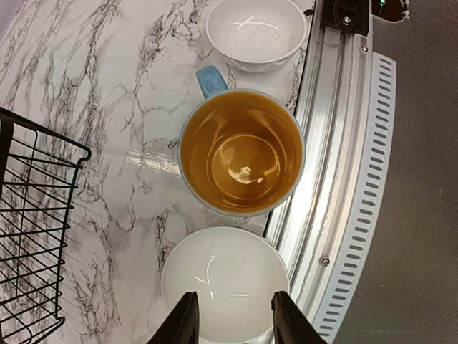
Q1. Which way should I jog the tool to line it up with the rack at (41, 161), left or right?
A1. Left.

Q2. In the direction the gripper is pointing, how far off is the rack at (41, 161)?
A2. 20.8cm.

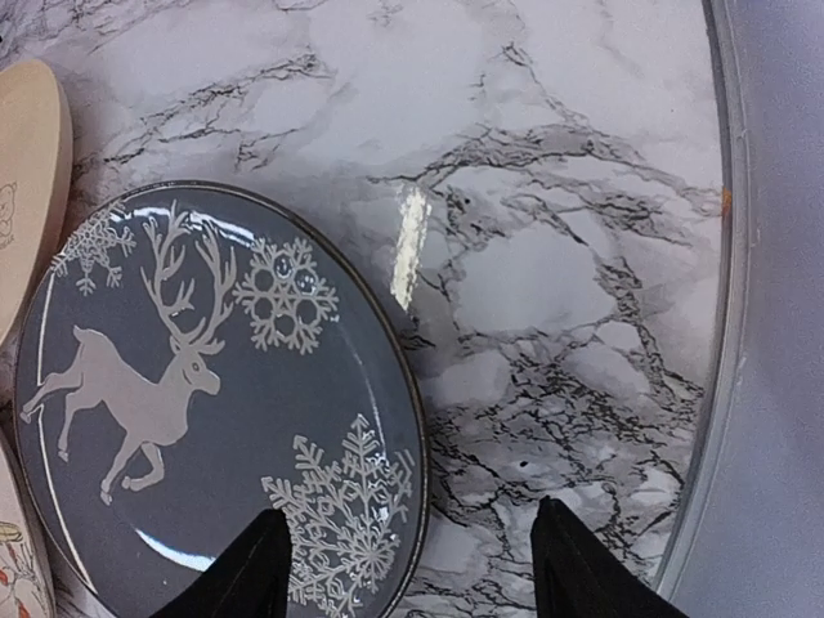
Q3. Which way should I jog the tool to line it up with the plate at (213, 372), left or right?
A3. Left.

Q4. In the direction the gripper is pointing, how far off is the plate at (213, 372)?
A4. 7.4cm.

